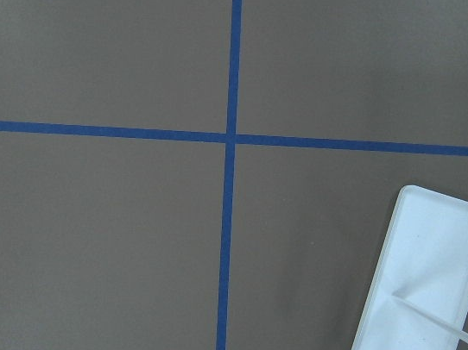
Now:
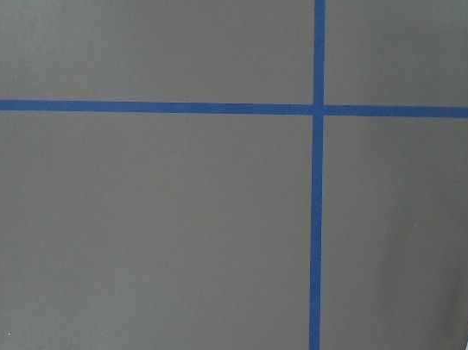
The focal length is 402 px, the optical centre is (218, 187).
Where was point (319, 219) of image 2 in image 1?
[228, 236]
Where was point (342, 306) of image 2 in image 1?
[247, 313]
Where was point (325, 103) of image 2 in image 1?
[237, 132]
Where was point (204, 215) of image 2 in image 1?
[125, 231]
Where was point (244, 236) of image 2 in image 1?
[162, 250]
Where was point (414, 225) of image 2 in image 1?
[311, 242]
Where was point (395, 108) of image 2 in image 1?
[297, 139]
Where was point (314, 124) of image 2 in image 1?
[227, 151]
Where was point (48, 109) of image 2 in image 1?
out of view
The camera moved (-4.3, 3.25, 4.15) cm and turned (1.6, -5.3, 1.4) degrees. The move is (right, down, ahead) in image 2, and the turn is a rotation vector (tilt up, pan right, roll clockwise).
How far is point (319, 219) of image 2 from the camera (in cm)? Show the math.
Match in image 1: (228, 236)
Lens distortion: small
Without the rotation = (228, 236) rotated by (-1.6, 5.3, -1.4) degrees = (267, 247)
Parallax in x = 267 - 319 = -52 px
Pixels from centre = 267 - 218 = 49 px
Depth = (focal length · move right - pixels from centre · move ahead) / parallax = (402 · (-4.3) - 49 · 4.15) / (-52) = (-1728.6 - 203.35) / (-52) = -1931.95 / (-52) = 37.2 cm
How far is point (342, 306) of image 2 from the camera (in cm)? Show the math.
Match in image 1: (247, 313)
Lens distortion: small
Without the rotation = (247, 313) rotated by (-1.6, 5.3, -1.4) degrees = (288, 326)
Parallax in x = 288 - 342 = -54 px
Pixels from centre = 288 - 218 = 70 px
Depth = (focal length · move right - pixels from centre · move ahead) / parallax = (402 · (-4.3) - 70 · 4.15) / (-54) = (-1728.6 - 290.5) / (-54) = -2019.1 / (-54) = 37.4 cm
